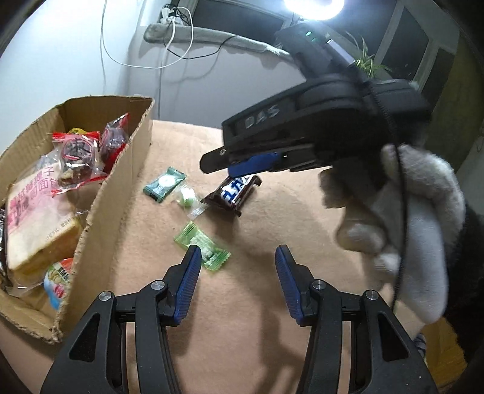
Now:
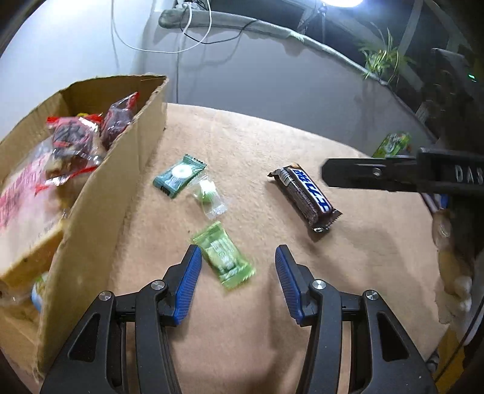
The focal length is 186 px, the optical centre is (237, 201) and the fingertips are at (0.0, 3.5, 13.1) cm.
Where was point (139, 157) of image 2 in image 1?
[133, 169]
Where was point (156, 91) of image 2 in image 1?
[145, 113]
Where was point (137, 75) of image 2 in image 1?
[127, 96]
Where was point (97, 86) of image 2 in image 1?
[91, 104]
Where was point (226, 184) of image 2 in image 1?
[203, 191]
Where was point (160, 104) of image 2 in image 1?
[147, 123]
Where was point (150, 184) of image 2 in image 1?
[141, 192]
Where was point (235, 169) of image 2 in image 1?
[210, 179]
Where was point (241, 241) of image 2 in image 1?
[217, 236]
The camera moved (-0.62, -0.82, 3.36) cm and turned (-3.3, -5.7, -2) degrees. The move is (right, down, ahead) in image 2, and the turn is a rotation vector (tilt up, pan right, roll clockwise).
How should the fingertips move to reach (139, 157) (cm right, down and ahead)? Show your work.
Match in image 1: (133, 169)
Lens distortion: too large to triangulate
Depth by eye ≈ 12.8 cm
Right of the camera ≈ -7.6 cm
Down from the camera ≈ -3.5 cm
From the fingertips = (right, down, depth) − fingertips = (-7.6, -3.5, 12.8) − (0.0, 3.5, 13.1) = (-7.6, -7.0, -0.3) cm
Between the fingers? no
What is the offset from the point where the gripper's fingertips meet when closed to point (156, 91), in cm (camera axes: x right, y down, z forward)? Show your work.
Match in image 1: (145, 113)
Lens distortion: too large to triangulate
Depth by eye ≈ 12.4 cm
Right of the camera ≈ -6.8 cm
Down from the camera ≈ -9.1 cm
From the fingertips = (right, down, depth) − fingertips = (-6.8, -9.1, 12.4) − (0.0, 3.5, 13.1) = (-6.8, -12.6, -0.7) cm
Between the fingers? no
